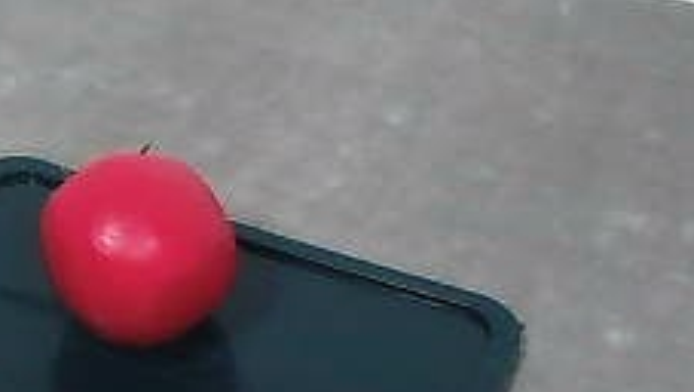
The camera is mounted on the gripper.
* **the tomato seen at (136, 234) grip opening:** 7.3 cm
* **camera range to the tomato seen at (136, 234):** 52.9 cm
